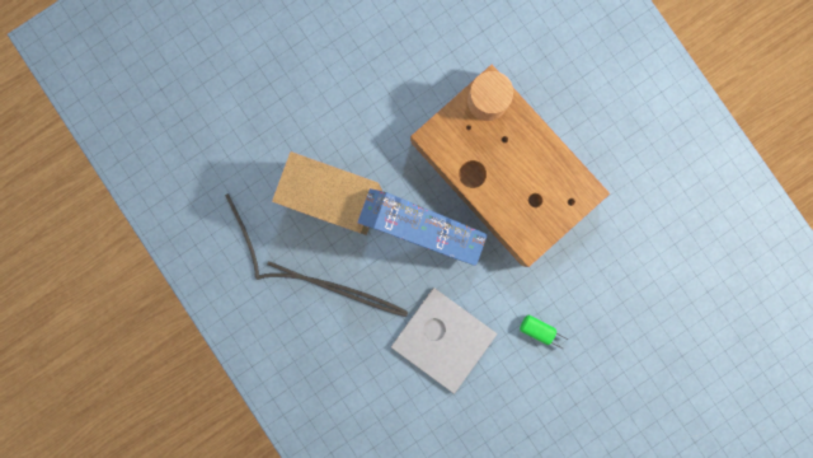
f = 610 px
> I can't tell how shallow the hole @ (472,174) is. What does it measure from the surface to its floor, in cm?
2.7
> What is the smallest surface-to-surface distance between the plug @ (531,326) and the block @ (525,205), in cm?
5.8
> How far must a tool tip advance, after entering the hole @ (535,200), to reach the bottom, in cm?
2.5
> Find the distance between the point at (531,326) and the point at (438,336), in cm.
11.3
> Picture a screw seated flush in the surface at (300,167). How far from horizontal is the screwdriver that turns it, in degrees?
90
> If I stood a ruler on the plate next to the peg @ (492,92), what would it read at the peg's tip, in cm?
3.9
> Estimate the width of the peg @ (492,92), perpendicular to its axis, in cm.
4.8
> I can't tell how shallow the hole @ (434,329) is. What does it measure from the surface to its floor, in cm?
0.6
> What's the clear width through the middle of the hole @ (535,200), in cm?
1.8
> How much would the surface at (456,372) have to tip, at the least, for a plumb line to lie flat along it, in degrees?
90
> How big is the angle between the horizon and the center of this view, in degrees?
88
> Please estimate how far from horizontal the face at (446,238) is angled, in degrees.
36
